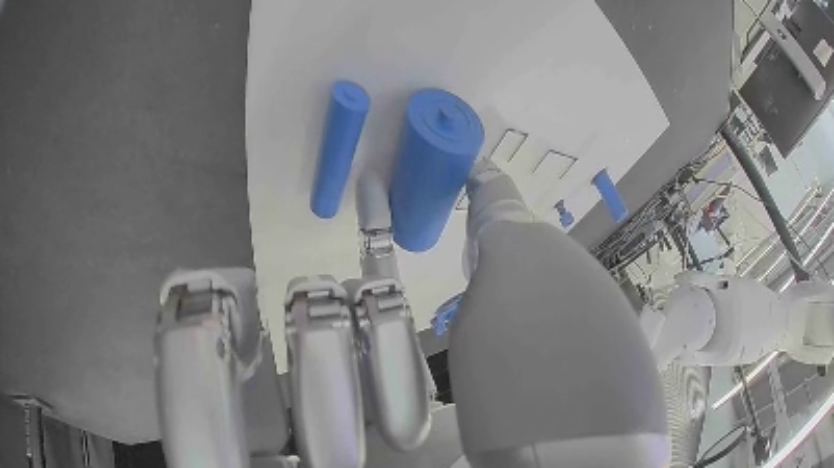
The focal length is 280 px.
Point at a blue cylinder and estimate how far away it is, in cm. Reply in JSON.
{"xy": [350, 105], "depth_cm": 9.3}
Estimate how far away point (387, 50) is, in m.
0.093
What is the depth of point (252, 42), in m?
0.069
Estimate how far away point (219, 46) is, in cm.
6.6
